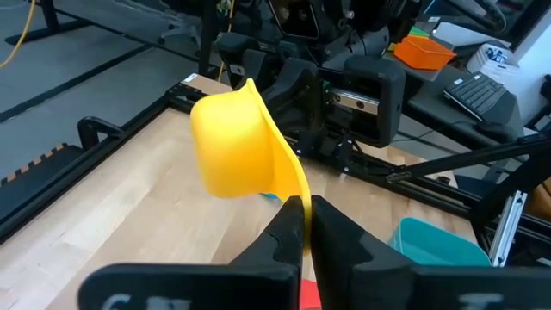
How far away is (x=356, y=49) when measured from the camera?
26.2cm

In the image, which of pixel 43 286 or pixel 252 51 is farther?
pixel 43 286

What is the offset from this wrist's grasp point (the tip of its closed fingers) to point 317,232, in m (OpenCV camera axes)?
(0.002, 0.004, -0.024)

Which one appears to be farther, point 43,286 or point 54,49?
point 54,49

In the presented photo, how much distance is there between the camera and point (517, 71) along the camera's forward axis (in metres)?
2.670

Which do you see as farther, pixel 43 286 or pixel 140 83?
pixel 140 83

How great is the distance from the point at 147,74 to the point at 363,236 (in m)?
2.645

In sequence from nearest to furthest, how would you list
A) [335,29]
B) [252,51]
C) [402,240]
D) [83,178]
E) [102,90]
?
1. [335,29]
2. [252,51]
3. [83,178]
4. [402,240]
5. [102,90]

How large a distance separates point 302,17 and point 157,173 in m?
0.376

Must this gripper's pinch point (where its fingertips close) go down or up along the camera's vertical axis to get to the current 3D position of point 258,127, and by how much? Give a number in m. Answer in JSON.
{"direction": "up", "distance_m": 0.034}

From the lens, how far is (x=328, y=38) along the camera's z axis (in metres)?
0.225

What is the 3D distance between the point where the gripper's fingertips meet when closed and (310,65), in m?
0.129

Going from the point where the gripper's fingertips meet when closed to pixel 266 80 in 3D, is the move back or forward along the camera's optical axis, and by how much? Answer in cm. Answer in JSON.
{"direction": "forward", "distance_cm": 13.3}

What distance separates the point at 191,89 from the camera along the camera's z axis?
67.0cm

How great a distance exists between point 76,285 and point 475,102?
1.092m

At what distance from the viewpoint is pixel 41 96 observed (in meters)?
1.834

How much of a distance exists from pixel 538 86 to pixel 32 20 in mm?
4780

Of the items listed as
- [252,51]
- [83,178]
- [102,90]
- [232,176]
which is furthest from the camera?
[102,90]

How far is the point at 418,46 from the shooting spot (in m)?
0.797

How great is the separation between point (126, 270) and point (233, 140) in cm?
10.0

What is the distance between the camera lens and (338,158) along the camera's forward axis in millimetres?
602

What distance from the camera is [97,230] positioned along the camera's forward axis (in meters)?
0.384

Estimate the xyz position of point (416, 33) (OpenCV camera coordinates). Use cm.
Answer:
(43.5, -39.3, 87.0)

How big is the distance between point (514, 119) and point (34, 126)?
7.653 ft

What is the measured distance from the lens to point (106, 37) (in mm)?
2649

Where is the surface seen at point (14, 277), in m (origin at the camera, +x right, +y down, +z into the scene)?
(-0.305, 0.138, 0.320)

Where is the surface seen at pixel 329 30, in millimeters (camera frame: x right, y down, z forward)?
(41, -101, 221)
